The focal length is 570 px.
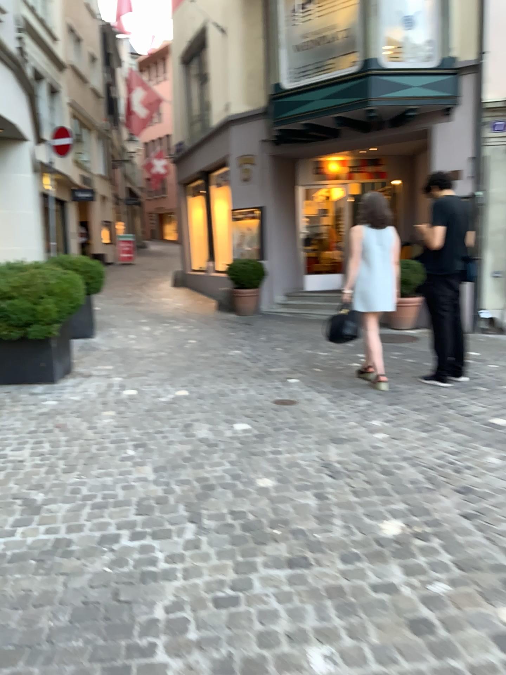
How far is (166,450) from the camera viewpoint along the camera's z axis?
139 inches

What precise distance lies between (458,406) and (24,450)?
3.22 m

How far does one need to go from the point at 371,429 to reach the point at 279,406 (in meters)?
0.85

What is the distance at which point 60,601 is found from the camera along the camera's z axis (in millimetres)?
2059

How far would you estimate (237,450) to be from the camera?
355cm

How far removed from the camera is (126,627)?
6.25 ft

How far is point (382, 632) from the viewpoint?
6.15 ft

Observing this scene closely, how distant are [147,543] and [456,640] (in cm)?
128

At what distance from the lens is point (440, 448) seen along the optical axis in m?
3.55

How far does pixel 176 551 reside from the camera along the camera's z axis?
93.9 inches

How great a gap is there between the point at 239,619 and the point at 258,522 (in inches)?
27.8

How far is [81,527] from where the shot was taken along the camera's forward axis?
260 centimetres

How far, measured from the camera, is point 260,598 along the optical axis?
2.06 m

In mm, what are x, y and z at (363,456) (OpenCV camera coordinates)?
(681, 768, 3441)

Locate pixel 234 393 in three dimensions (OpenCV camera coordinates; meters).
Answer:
(-0.15, 0.54, 4.90)

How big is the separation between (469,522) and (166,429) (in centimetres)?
209

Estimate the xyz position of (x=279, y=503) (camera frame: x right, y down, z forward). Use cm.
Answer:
(14, 87, 282)
